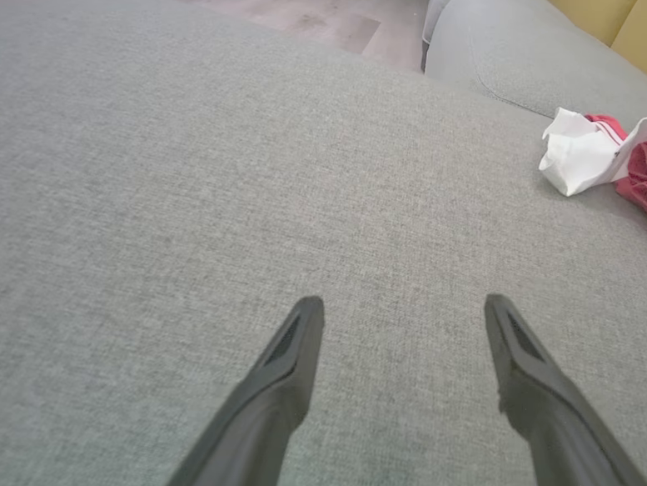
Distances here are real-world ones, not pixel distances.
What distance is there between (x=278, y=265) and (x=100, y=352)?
6.4 cm

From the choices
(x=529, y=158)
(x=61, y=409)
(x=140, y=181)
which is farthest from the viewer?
(x=529, y=158)

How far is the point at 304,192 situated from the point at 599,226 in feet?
0.570

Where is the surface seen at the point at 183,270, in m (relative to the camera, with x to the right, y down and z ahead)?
(-0.050, 0.011, 0.160)

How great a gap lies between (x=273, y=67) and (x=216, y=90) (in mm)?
65

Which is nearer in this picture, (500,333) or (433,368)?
(500,333)

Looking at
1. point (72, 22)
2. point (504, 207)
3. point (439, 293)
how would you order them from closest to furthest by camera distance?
point (439, 293) → point (504, 207) → point (72, 22)

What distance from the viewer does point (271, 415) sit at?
7.4 cm

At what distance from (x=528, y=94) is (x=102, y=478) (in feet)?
2.108

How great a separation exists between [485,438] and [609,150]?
21.8 centimetres

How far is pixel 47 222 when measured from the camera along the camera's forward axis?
169 millimetres

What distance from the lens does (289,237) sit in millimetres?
178

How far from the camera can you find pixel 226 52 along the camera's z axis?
1.037 ft

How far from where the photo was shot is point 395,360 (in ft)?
0.469

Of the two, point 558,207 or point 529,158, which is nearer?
point 558,207

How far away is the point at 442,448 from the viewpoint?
4.85 inches

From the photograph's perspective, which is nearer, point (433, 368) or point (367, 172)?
point (433, 368)

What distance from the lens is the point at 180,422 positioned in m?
0.124

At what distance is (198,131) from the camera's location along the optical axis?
0.736 feet

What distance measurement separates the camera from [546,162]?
0.240 metres

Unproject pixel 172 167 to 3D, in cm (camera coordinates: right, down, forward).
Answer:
(-6.6, -3.3, 20.0)

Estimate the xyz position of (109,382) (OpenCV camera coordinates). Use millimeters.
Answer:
(-63, 42, 130)

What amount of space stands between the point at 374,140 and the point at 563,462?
21.4 centimetres
